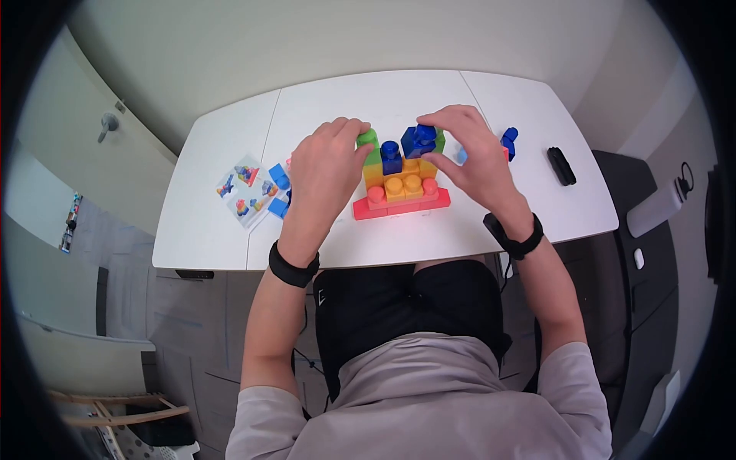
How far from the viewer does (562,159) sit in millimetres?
449

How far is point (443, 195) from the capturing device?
0.450 m

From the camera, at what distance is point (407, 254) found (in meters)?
0.460

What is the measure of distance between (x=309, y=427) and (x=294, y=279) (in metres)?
0.197

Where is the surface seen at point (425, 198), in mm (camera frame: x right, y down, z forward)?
(109, -46, 412)

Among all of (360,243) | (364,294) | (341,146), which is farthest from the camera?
(364,294)

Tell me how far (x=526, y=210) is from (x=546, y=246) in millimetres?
75

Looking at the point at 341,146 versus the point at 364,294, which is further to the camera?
the point at 364,294

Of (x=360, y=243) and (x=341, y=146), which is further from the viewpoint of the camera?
(x=360, y=243)

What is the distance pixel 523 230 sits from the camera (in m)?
0.256

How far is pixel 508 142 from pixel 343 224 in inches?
17.00

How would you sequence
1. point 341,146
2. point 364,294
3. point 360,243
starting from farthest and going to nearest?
point 364,294 → point 360,243 → point 341,146

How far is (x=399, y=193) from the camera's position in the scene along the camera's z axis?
397 millimetres

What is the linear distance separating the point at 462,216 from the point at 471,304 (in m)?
0.194

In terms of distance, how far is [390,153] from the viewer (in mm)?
348

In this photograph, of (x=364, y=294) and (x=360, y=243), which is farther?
(x=364, y=294)

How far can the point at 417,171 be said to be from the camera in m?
0.382

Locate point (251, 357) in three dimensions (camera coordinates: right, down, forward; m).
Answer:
(-0.174, 0.204, 0.289)

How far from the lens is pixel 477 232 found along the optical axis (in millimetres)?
464

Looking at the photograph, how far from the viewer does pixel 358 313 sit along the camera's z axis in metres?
0.489

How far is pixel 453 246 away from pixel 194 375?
1685mm

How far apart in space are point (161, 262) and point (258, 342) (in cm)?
51.6

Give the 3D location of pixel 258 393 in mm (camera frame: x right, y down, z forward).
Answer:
(-139, 223, 228)
